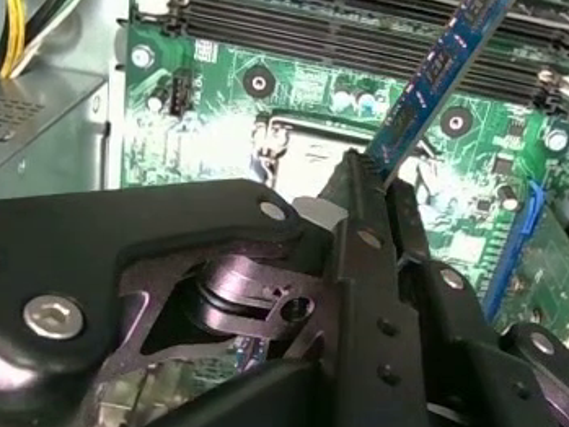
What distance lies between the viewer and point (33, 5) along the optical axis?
24.6 centimetres

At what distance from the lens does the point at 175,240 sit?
3.82 inches

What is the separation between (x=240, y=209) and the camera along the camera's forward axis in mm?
112

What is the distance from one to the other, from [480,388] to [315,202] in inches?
2.34

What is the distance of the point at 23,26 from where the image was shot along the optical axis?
0.220 metres

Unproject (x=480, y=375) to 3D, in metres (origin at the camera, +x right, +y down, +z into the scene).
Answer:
(0.030, 0.025, 0.095)

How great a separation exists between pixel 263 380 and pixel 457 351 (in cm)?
3.6

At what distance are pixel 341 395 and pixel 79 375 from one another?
0.100ft

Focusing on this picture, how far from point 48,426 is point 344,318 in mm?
42

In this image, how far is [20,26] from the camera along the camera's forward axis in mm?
220

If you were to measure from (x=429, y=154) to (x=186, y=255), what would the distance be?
16.5 cm

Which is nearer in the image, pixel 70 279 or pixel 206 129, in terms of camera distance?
pixel 70 279

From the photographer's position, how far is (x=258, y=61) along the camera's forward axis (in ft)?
0.789

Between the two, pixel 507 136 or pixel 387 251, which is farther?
pixel 507 136

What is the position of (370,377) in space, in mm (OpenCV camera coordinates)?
(11, 21, 83)

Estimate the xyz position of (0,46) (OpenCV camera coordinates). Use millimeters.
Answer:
(-98, -58, 230)

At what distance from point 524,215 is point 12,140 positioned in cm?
18.0

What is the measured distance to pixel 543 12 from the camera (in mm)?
211

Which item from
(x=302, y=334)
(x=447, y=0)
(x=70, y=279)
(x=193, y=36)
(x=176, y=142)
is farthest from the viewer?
(x=176, y=142)

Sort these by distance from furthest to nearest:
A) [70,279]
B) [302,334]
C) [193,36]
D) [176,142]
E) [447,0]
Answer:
1. [176,142]
2. [193,36]
3. [447,0]
4. [302,334]
5. [70,279]

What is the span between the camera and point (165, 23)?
22.6 cm

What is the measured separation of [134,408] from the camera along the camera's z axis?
0.288m

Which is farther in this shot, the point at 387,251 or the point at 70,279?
the point at 387,251
